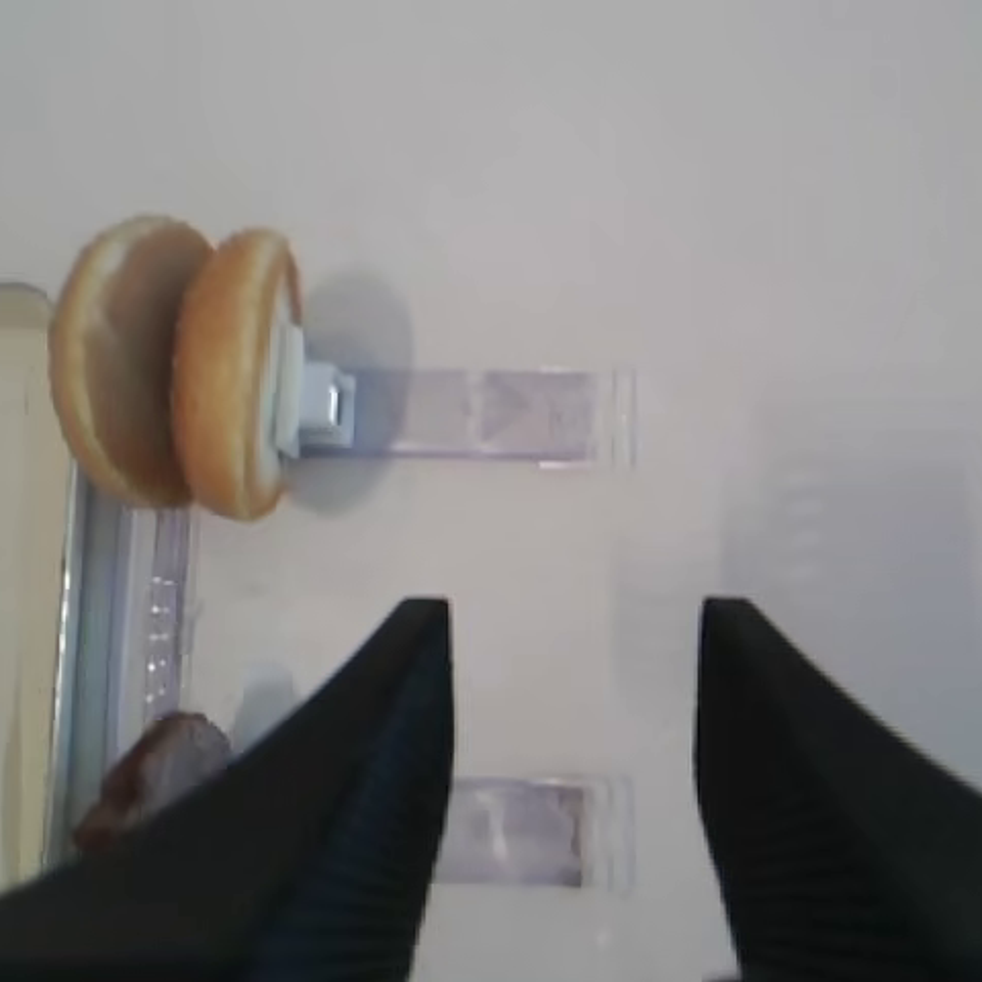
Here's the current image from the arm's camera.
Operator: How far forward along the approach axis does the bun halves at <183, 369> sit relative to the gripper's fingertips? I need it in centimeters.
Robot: About 17 centimeters, forward only.
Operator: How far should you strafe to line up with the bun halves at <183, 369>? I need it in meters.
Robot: Probably 0.11 meters to the left.
